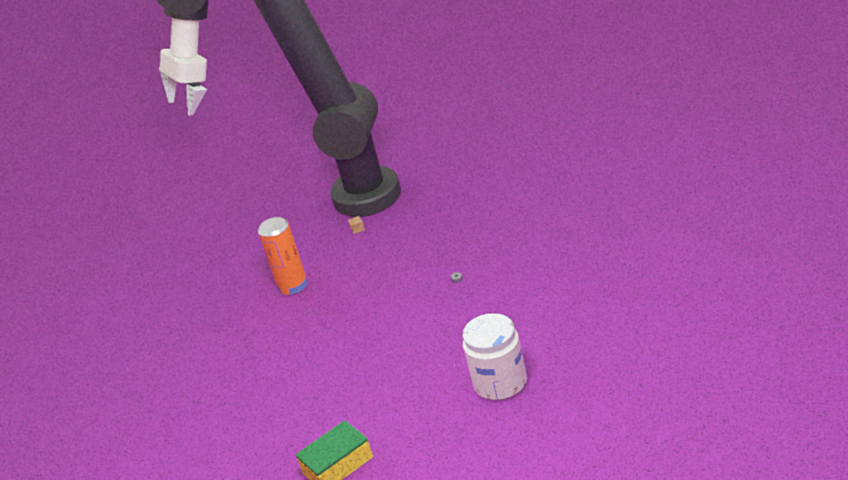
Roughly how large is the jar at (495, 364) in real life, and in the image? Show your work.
Actual size ~ 12.3 cm
Edges: (484, 315), (504, 398)
Apparent size = sqrt((504 - 484)**2 + (398 - 315)**2) = 85 px
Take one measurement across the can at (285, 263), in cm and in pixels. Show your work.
Actual size ~ 14.0 cm
Edges: (270, 218), (295, 293)
Apparent size = sqrt((295 - 270)**2 + (293 - 218)**2) = 79 px
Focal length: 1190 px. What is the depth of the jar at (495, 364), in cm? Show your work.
Depth = focal length * actual size / apparent size = 1190 * 12.3 / 85 = 172.2 cm
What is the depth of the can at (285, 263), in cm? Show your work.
Depth = focal length * actual size / apparent size = 1190 * 14.0 / 79 = 210.9 cm
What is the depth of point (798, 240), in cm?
188.9
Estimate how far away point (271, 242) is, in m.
1.988
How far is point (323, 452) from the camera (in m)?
1.661
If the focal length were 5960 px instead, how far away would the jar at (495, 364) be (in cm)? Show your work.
Depth = focal length * actual size / apparent size = 5960 * 12.3 / 85 = 862.4 cm
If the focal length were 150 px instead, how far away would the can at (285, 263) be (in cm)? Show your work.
Depth = focal length * actual size / apparent size = 150 * 14.0 / 79 = 26.6 cm
